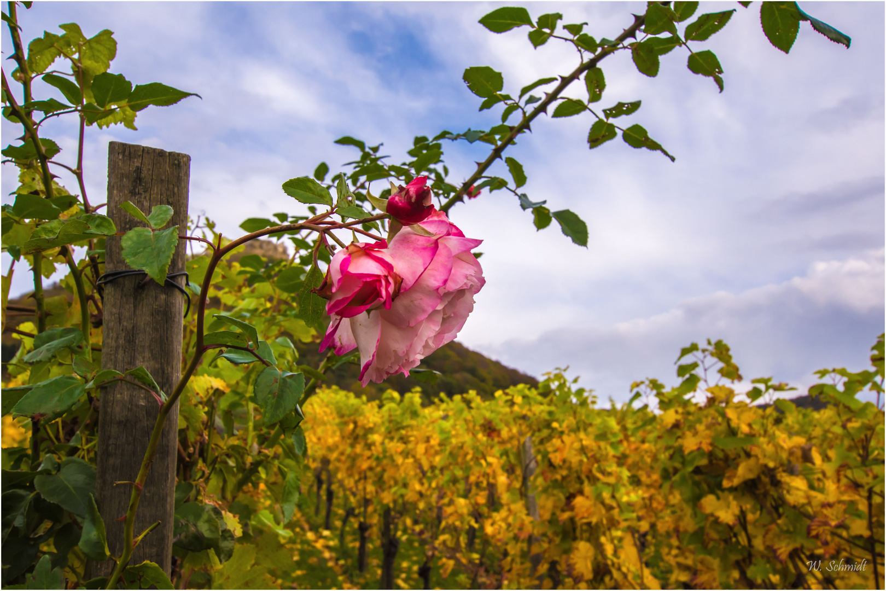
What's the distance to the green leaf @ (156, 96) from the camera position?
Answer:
About 54.4 centimetres
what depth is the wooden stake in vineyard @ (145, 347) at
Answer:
About 54.6 centimetres
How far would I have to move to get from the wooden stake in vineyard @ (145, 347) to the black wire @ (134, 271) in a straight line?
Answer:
About 7.1 centimetres
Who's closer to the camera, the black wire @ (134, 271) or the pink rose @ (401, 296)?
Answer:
The pink rose
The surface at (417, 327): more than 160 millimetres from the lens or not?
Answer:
Yes
